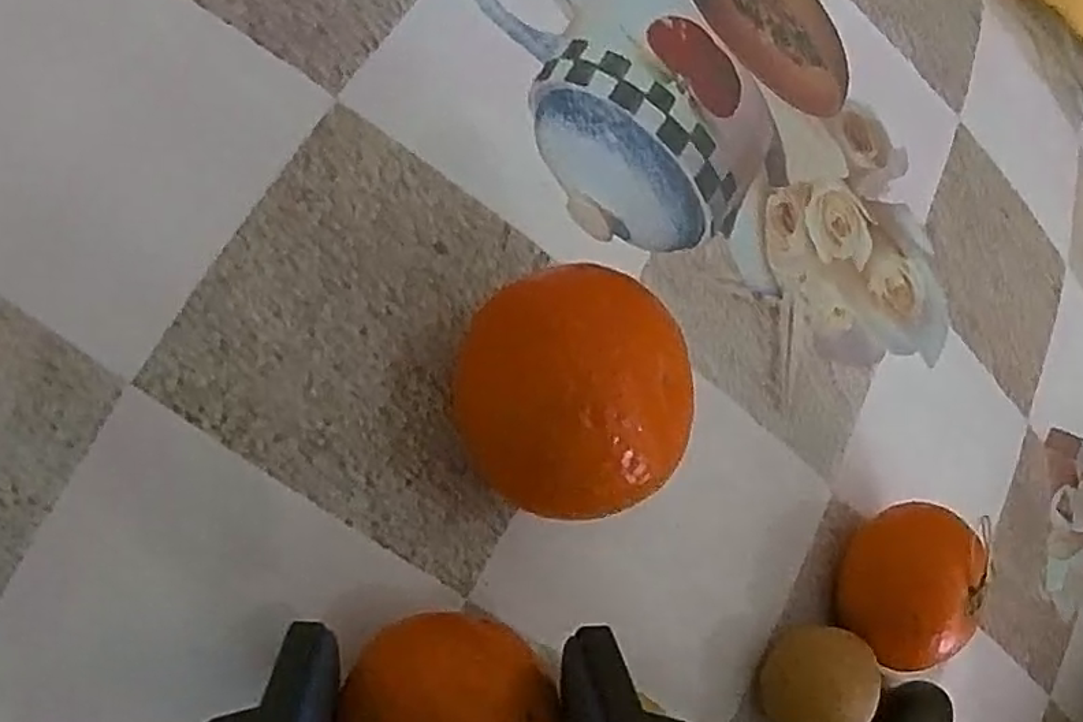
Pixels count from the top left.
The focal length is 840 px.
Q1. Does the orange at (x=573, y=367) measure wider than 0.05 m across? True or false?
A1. false

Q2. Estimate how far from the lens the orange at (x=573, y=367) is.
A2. Around 0.115 m.

